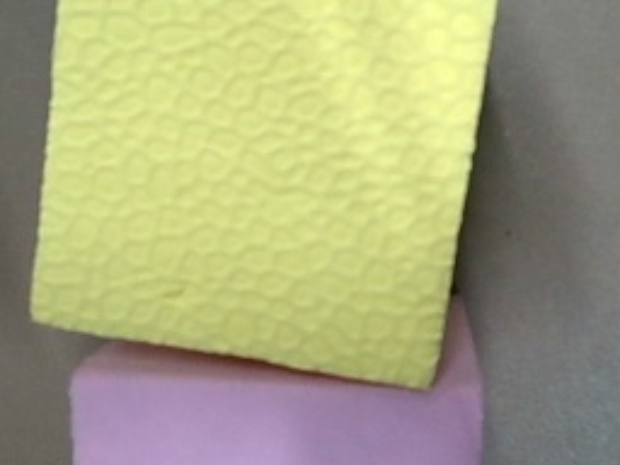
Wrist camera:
(1) Need the closer of the spot at pixel <580, 461> and the spot at pixel <425, 325> to the camera.
Solution: The spot at pixel <425, 325>
(2) How far is the spot at pixel <255, 337> from the spot at pixel <580, 461>?
Solution: 96 millimetres
(3) Let me know the depth of the spot at pixel <95, 410>.
Solution: 145 millimetres
